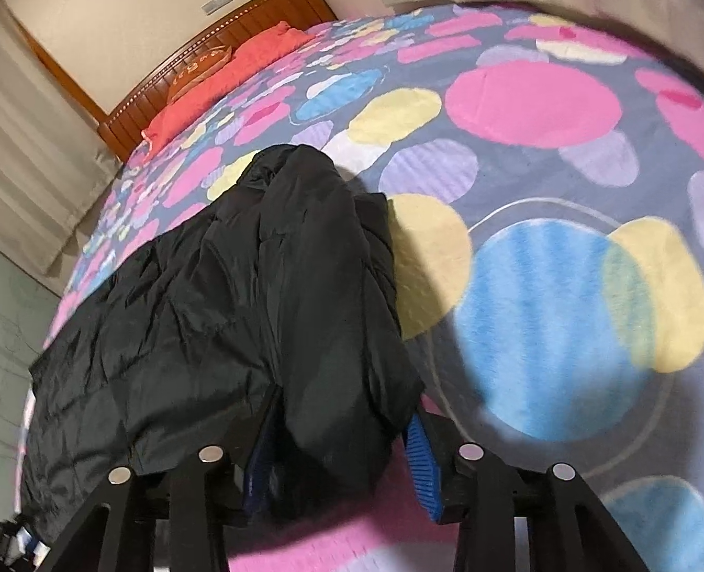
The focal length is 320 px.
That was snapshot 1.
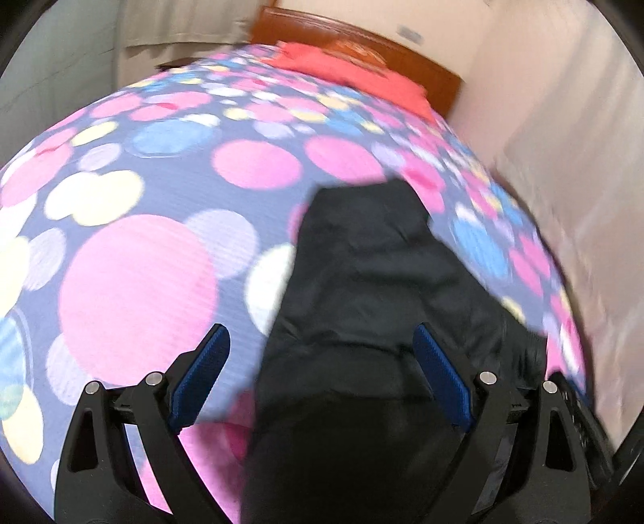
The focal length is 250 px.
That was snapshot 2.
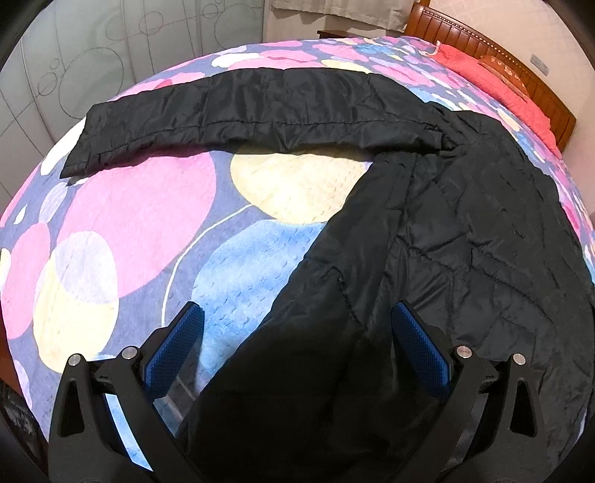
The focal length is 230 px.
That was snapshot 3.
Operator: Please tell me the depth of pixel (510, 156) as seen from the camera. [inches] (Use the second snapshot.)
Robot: 28.0
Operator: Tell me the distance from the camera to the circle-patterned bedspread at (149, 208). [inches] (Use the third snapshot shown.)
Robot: 5.4
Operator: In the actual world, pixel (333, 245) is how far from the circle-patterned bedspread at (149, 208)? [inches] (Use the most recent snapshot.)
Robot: 5.0
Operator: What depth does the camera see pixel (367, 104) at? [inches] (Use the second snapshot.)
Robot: 32.0
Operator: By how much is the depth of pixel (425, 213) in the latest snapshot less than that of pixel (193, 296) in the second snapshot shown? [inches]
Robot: 2.6
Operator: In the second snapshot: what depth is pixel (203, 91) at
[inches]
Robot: 19.6
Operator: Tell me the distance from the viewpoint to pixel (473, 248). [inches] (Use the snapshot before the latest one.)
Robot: 15.1
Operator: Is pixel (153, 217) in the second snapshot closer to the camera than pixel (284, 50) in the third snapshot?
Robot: yes
